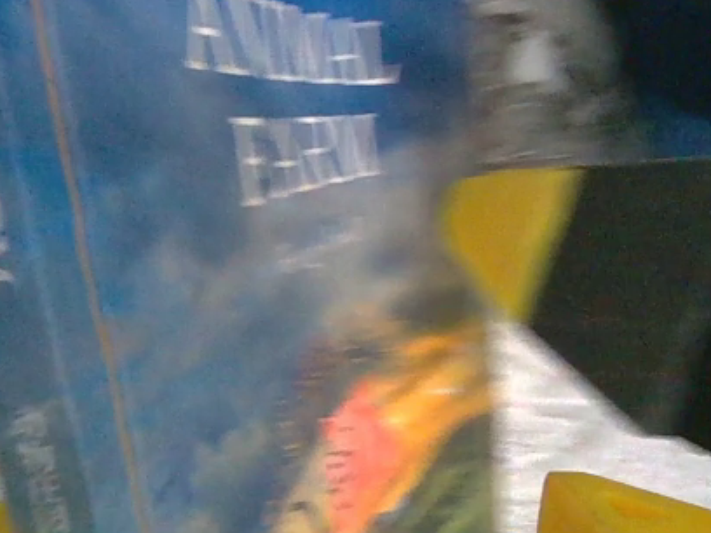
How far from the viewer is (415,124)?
0.155 m

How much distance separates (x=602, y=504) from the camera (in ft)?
0.260

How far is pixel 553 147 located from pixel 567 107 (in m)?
0.014

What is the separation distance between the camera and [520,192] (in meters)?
0.146

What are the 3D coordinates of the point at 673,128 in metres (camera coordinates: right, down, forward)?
(0.105, -0.046, 0.228)

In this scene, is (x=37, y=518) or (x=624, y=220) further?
(x=624, y=220)

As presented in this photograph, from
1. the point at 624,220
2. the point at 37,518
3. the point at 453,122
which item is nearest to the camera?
the point at 37,518

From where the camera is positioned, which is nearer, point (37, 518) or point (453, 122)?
point (37, 518)

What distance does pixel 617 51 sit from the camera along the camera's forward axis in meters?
0.226

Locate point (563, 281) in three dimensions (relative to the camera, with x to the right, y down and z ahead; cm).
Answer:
(4.2, 0.3, 14.1)

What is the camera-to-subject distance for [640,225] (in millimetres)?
133

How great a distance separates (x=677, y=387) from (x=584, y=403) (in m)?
0.104

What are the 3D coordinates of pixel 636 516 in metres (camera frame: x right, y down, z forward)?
(0.031, 0.028, 0.077)

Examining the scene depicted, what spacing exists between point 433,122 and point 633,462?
0.167m

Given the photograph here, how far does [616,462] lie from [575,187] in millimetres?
151

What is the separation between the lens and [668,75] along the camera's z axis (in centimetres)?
21.8

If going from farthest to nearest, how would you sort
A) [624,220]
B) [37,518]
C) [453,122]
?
[453,122], [624,220], [37,518]

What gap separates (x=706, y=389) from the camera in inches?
5.25

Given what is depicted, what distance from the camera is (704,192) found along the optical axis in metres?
0.127

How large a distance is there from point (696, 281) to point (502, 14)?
0.325 feet

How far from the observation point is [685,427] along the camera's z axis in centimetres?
13.5
